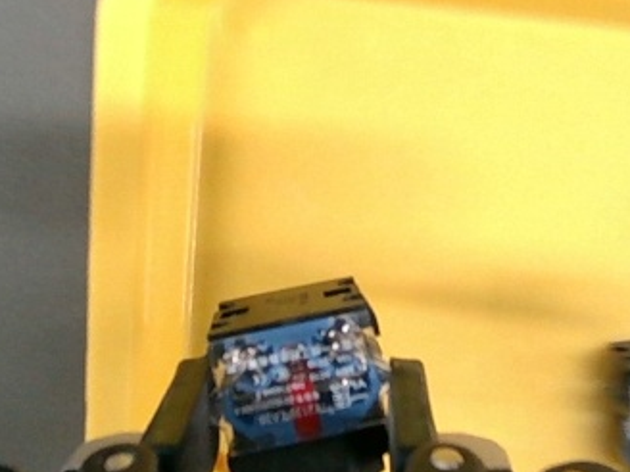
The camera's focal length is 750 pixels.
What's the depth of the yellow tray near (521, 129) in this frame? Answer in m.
0.228 meters.
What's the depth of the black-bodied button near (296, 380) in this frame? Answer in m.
0.154 meters.
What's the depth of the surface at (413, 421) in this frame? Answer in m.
0.136 meters.
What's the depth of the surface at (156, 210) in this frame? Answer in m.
0.228 meters.
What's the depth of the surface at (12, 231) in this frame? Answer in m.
0.261 meters.
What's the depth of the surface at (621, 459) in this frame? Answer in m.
0.259 meters.
